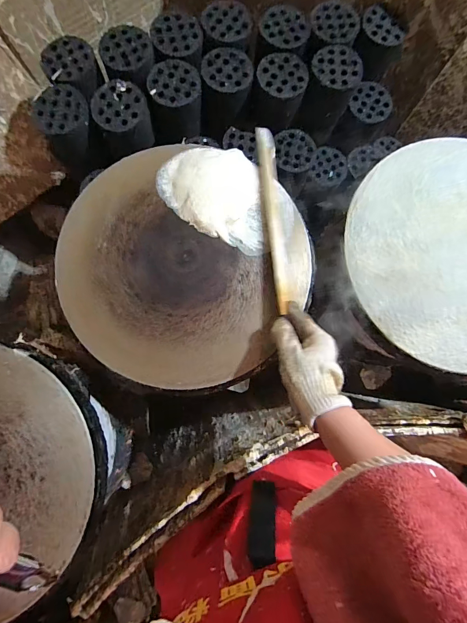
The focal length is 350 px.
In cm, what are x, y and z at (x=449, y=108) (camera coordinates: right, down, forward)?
(67.0, -62.9, 107.3)

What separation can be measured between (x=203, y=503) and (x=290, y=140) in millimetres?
724

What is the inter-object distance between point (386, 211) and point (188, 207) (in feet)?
1.038

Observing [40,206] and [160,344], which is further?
[40,206]

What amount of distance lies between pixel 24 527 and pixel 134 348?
0.278m

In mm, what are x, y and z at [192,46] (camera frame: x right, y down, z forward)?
(-80, -513, 671)

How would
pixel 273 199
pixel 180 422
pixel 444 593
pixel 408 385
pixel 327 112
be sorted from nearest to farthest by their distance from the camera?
pixel 444 593, pixel 273 199, pixel 327 112, pixel 408 385, pixel 180 422

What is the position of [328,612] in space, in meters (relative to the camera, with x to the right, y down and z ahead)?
(0.054, 0.170, 0.196)

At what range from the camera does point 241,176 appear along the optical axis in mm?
553

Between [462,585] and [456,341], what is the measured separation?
0.452 m

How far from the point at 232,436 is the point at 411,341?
39.0cm

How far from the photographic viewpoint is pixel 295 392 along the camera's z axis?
1.360 ft

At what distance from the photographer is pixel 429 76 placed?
33.34 inches

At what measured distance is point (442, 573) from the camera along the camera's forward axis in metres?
0.162

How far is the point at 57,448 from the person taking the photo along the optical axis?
0.483 m

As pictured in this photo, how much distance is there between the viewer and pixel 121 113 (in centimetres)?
63.5

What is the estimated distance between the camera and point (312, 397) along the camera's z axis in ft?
1.315

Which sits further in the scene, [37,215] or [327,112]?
[37,215]

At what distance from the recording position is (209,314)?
0.512 m

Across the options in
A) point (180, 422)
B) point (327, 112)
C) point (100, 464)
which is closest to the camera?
point (100, 464)

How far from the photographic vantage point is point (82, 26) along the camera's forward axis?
3.063 feet

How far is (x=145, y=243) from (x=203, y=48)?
439 millimetres

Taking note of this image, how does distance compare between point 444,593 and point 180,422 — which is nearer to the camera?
point 444,593
